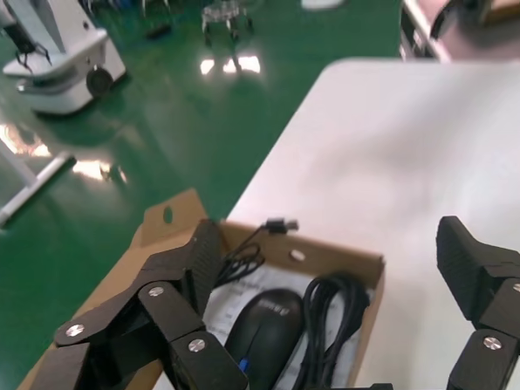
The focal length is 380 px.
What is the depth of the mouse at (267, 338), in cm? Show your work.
Real size ≈ 5.7 cm
Edges: (236, 321), (292, 352)
Apparent size = √((292 − 236)² + (352 − 321)²) = 64 px
Distance from the camera = focal length × real size ÷ apparent size = 380 × 5.7 ÷ 64 = 33.8 cm
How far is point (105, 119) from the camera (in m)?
1.984
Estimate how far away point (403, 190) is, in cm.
45.1
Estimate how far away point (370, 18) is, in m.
2.436
